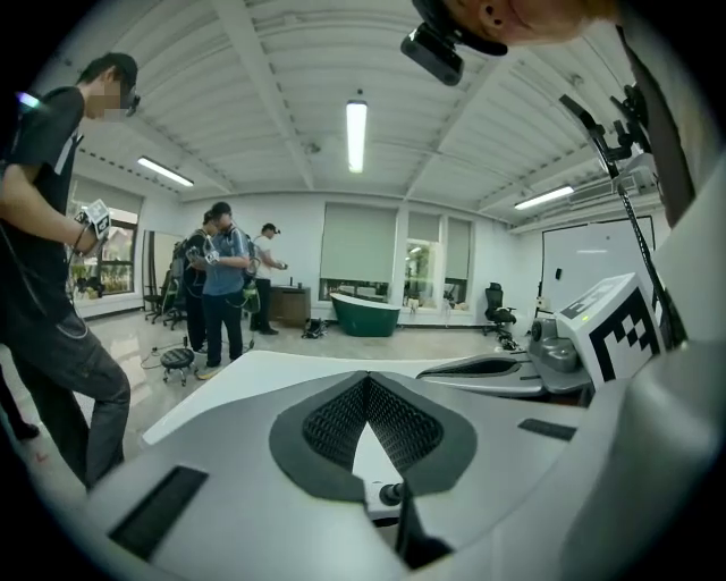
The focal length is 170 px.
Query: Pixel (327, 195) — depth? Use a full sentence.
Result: The camera is separated from pixel (327, 195) by 333.5 centimeters.
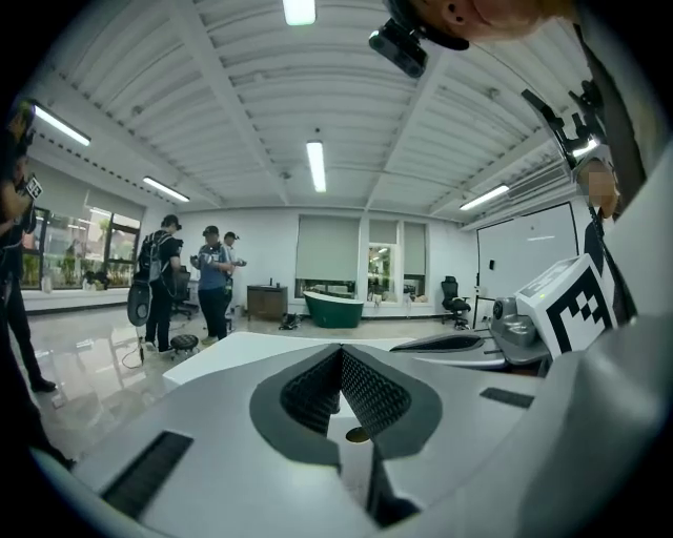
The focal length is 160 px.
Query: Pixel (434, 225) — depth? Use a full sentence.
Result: The camera is separated from pixel (434, 225) by 397.3 centimeters.
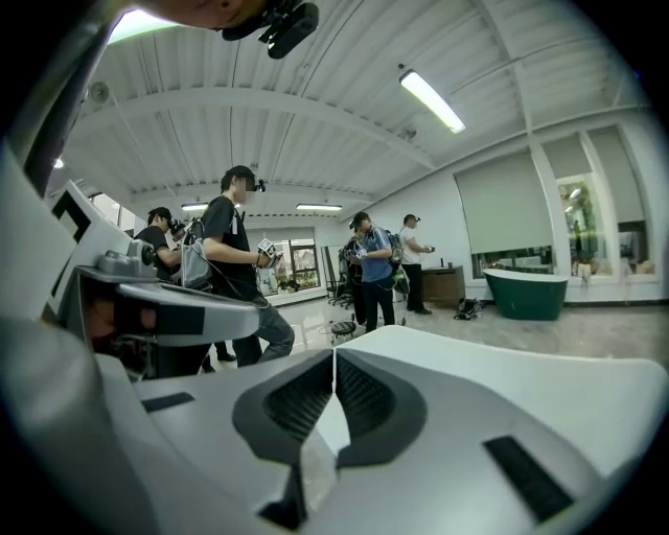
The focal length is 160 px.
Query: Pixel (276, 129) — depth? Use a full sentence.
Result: The camera is separated from pixel (276, 129) by 158.2 centimeters.
